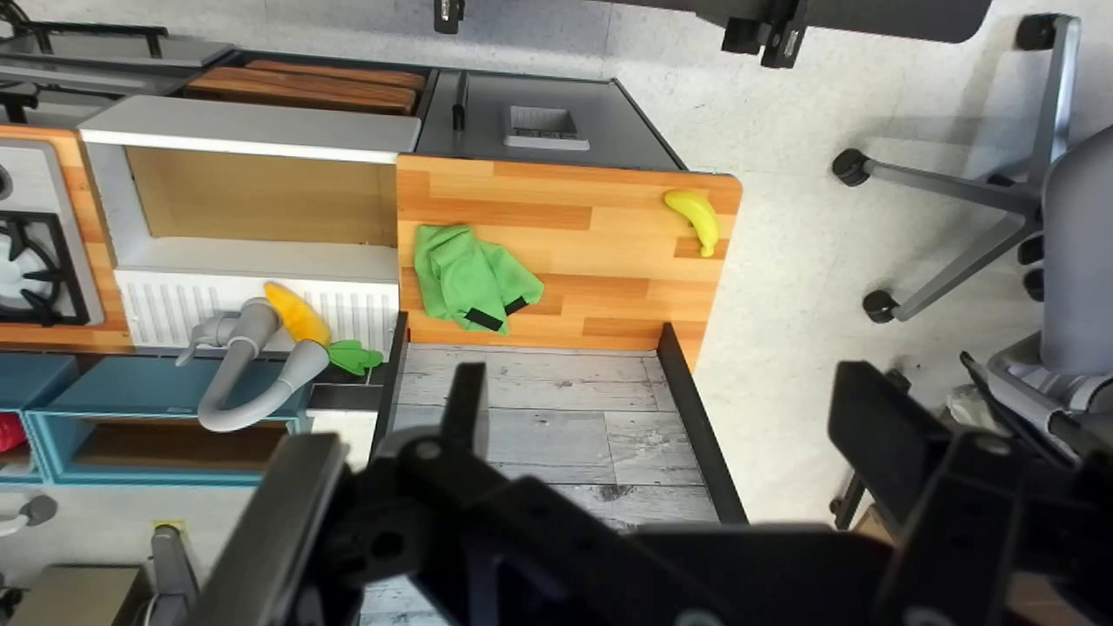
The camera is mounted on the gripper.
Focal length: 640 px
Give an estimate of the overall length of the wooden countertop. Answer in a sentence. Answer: Physically, the wooden countertop is about 38.2 cm in length.
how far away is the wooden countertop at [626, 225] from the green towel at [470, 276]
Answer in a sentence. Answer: The real-world distance between the green towel and the wooden countertop is approximately 18.7 cm.
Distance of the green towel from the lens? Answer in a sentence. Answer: The green towel is at a depth of 70.7 cm.
